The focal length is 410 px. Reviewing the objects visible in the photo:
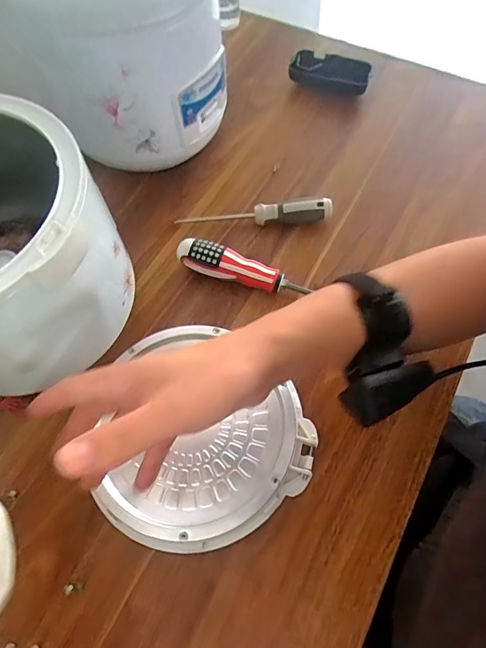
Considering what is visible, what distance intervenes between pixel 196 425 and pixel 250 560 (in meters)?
0.175

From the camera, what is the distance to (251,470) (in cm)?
35.0

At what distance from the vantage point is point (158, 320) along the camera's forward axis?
44.0 centimetres

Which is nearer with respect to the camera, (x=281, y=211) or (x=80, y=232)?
(x=80, y=232)

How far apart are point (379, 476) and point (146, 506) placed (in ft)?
0.662

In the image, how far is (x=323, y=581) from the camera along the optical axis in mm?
329

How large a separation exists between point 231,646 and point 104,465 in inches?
8.53

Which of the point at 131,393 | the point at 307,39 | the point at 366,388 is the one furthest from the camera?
the point at 307,39

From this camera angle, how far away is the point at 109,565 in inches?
13.32

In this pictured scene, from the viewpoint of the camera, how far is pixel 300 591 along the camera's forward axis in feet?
1.067

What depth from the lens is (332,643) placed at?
31.4 cm

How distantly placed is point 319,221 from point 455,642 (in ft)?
1.279

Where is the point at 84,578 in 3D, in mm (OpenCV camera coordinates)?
(-128, 206, 334)

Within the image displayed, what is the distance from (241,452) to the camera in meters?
0.358

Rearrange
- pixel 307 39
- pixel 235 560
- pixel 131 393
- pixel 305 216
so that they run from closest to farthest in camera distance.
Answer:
pixel 131 393, pixel 235 560, pixel 305 216, pixel 307 39

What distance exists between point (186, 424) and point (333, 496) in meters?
0.196

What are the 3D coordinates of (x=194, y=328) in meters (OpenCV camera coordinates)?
(-0.048, 0.004, 0.408)

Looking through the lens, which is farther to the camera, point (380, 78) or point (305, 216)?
point (380, 78)

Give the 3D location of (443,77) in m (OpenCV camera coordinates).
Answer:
(0.280, -0.345, 0.576)

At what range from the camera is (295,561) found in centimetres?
33.4

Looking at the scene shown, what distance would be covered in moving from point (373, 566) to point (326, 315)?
222 millimetres

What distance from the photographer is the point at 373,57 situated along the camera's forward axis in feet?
2.074

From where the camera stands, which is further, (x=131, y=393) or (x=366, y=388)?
(x=366, y=388)
